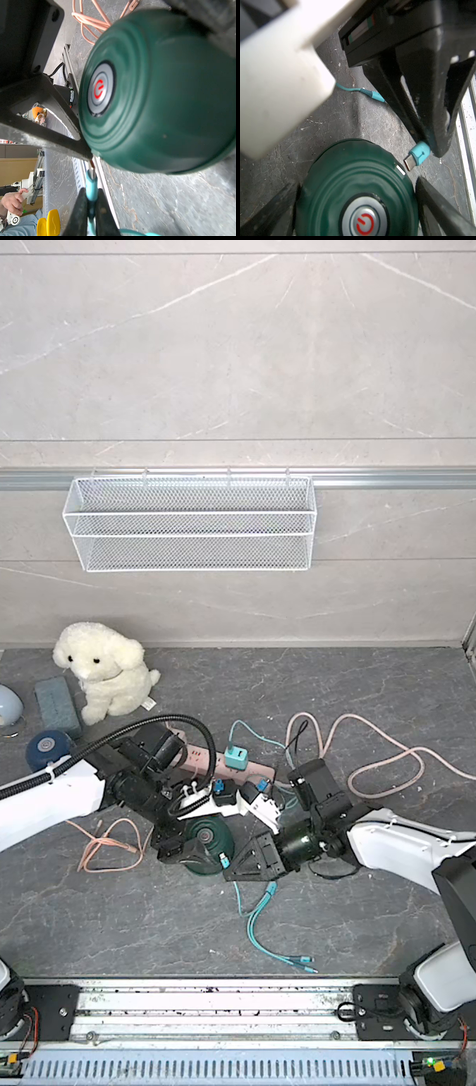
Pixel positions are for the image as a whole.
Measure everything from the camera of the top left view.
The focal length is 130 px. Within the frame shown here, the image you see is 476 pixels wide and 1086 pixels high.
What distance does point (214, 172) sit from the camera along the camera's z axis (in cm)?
13.1

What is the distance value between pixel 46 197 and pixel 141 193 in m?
0.57

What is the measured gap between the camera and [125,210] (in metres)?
0.20

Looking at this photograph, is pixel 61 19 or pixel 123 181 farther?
pixel 123 181

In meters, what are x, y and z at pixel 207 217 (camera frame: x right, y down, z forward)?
(0.075, 0.081, 0.131)

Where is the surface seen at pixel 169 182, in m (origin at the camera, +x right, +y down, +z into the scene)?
(0.055, 0.066, 0.158)

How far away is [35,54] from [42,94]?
2.9cm

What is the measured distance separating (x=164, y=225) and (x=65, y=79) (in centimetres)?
46.0

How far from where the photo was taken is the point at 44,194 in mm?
597

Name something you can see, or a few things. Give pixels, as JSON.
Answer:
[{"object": "dome", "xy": [176, 102]}, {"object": "teal cable plug", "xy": [91, 181]}]

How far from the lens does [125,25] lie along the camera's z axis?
2.44 inches

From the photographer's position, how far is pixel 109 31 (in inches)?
2.78

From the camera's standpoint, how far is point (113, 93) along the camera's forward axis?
2.43 inches

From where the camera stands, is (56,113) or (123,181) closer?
(56,113)

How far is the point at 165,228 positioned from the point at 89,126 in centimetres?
15.1

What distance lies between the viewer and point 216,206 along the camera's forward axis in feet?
0.42

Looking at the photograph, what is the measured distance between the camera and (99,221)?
0.06m

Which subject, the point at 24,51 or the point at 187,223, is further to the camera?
the point at 187,223
